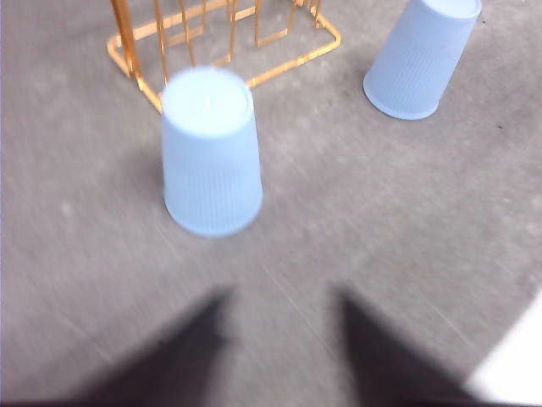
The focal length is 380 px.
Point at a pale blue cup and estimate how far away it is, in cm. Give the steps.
Location: (405, 82)
Opposite edges: (388, 36), (455, 67)
Size in the image = √((455 − 388)² + (67 − 36)²) = 74 px
True size ≈ 6.9 cm
Depth = focal length × true size ÷ size in the image = 380 × 6.9 ÷ 74 = 35.4 cm
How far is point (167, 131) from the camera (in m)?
0.244
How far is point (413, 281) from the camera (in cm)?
31.3
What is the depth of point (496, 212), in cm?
35.7
